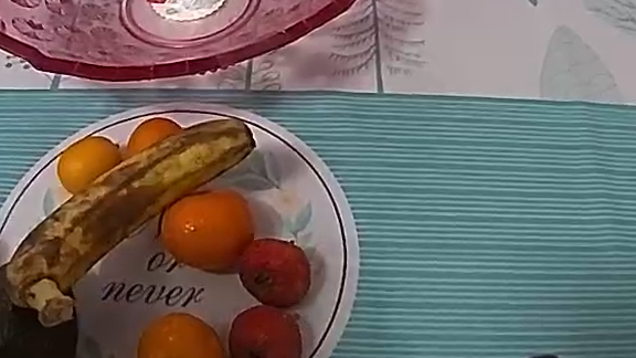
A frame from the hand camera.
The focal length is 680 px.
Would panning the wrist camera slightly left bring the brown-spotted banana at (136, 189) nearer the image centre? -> Yes
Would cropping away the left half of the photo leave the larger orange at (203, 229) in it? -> No
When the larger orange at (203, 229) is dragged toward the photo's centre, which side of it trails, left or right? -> Left
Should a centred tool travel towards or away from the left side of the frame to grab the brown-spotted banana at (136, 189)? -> Towards
